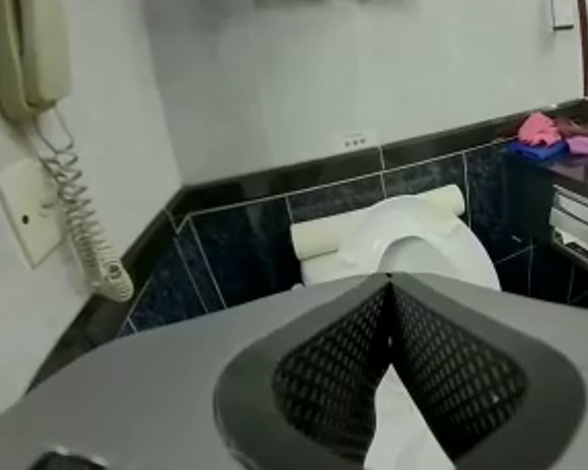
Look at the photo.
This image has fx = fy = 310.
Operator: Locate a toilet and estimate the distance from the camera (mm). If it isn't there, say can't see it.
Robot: 393,245, 548 millimetres
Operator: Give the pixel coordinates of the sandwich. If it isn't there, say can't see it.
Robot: can't see it
